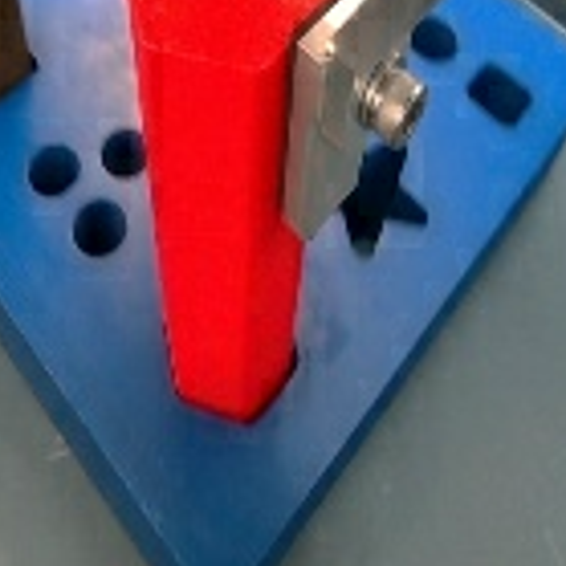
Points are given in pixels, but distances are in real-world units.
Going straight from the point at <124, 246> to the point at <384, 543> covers 12.3cm.
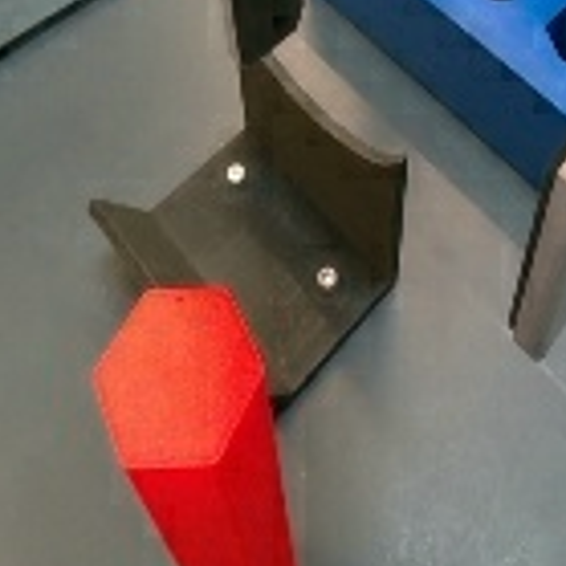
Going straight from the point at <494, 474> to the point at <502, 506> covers 1.2cm.
